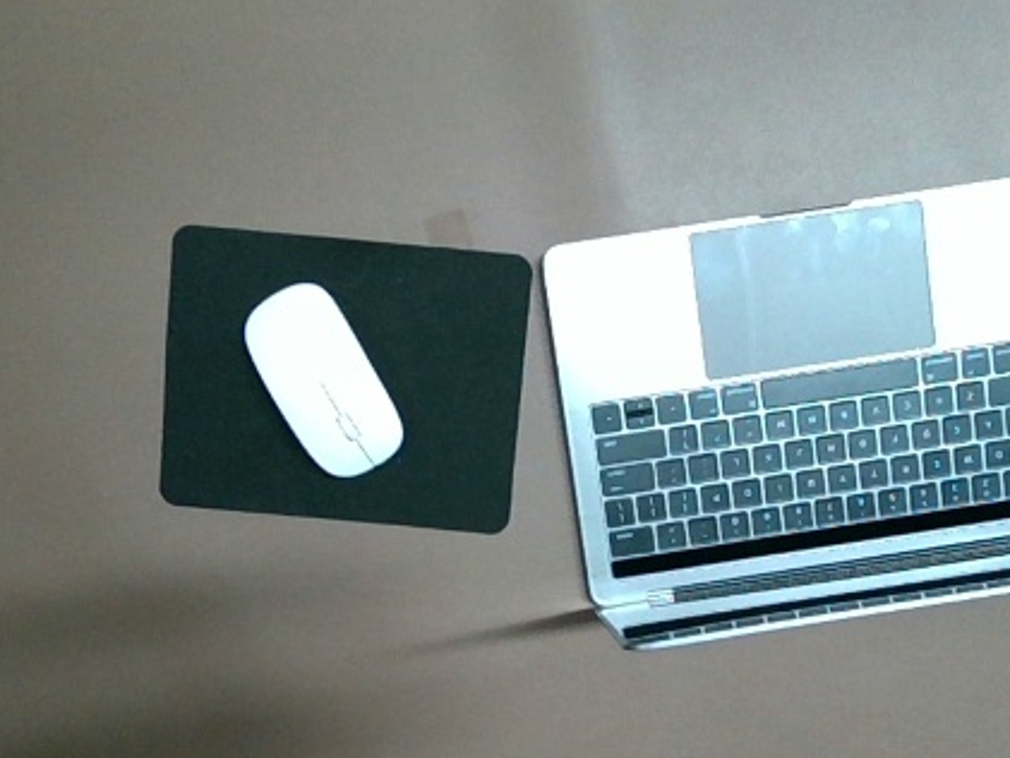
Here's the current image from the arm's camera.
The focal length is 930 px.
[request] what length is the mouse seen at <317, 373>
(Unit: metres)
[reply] 0.112 m
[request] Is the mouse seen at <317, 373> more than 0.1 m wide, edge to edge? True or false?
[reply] false
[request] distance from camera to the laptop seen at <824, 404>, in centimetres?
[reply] 53.7 cm
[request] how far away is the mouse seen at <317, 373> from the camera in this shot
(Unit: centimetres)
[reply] 51.6 cm
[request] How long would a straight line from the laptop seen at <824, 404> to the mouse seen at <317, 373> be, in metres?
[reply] 0.290 m
